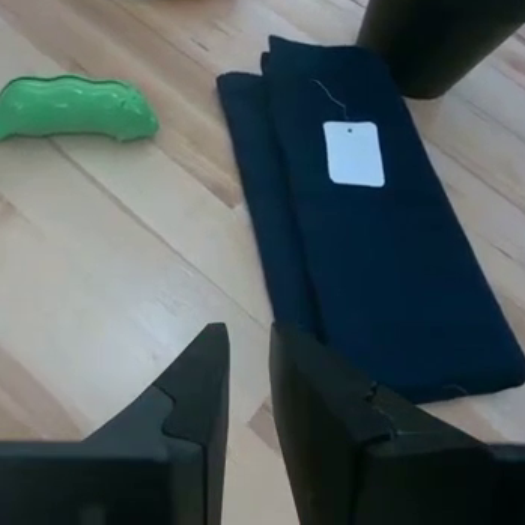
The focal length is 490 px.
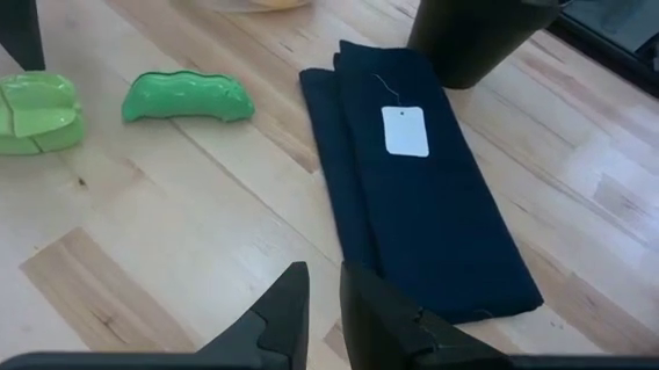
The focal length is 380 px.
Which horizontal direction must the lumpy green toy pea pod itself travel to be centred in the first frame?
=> right
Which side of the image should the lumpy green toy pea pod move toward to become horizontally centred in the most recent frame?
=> right
